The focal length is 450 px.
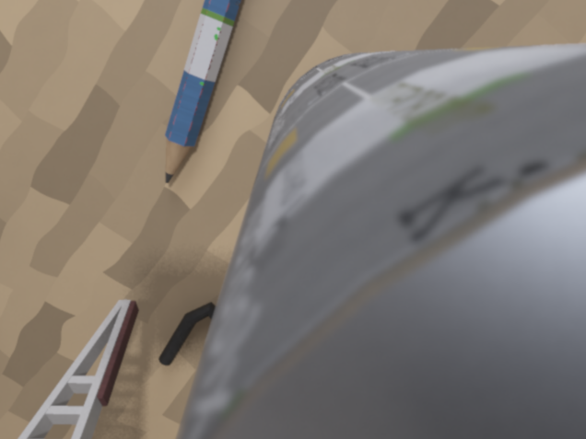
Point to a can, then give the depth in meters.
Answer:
(425,269), 0.012 meters

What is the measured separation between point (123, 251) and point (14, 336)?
0.185 ft

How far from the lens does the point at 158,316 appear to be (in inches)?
6.39

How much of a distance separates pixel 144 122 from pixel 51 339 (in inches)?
3.54

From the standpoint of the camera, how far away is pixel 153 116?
13.8 cm

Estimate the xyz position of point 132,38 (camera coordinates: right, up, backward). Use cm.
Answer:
(-4.7, 5.3, -13.0)

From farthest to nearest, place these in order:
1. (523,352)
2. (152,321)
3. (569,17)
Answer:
1. (152,321)
2. (569,17)
3. (523,352)

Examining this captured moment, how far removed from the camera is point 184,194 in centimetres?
14.7

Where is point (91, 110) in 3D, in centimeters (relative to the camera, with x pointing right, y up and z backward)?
(-6.2, 3.3, -13.8)

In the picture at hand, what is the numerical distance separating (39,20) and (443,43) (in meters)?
0.117

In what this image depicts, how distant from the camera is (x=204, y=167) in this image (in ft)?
0.471

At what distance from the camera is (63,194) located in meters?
0.147

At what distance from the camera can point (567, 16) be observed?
0.129 metres

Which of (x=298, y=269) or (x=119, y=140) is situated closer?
(x=298, y=269)

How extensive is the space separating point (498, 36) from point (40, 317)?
0.178m

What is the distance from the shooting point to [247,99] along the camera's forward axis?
0.448 ft

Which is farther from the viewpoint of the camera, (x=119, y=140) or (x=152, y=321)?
(x=152, y=321)

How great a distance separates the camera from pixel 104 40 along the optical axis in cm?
13.1
